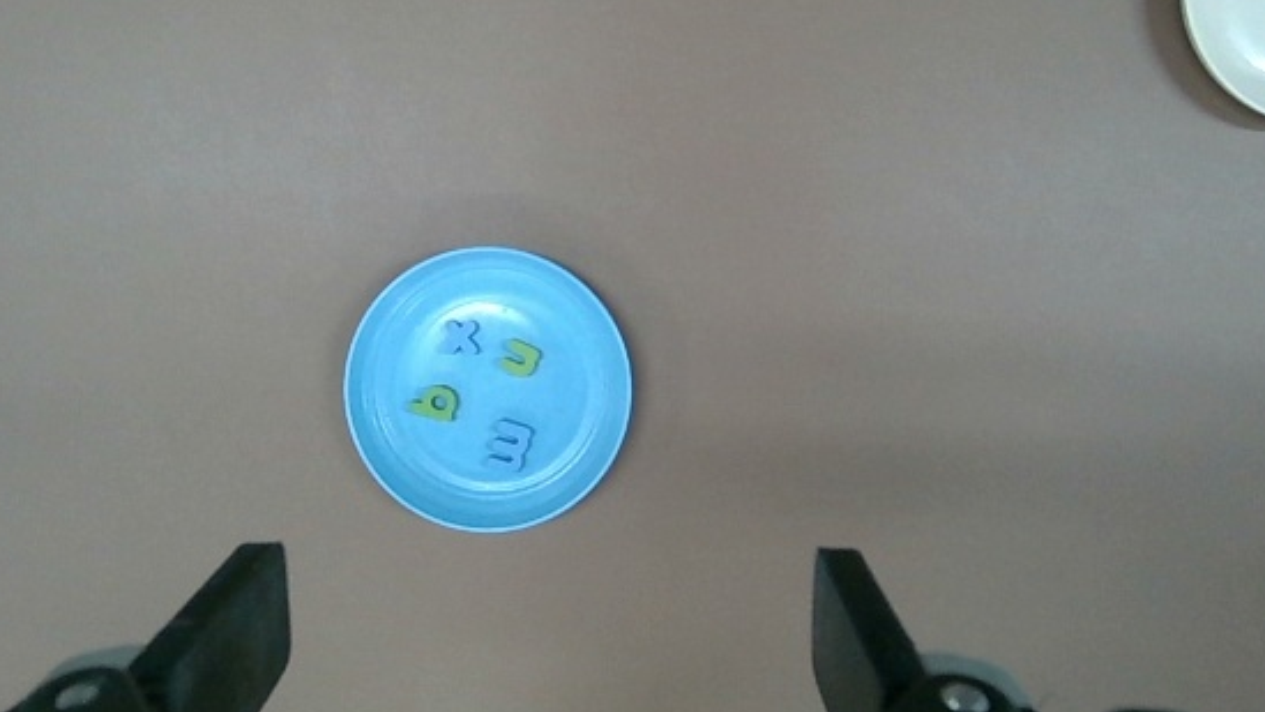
Operator: width of the blue plate in centimeters? No need to be exact. Say it as you would aloud.
Robot: twenty centimetres
Operator: what is distance of the blue plate to the camera
Answer in centimeters. No need to be exact. Say it as you would aloud.
Robot: sixty-four centimetres
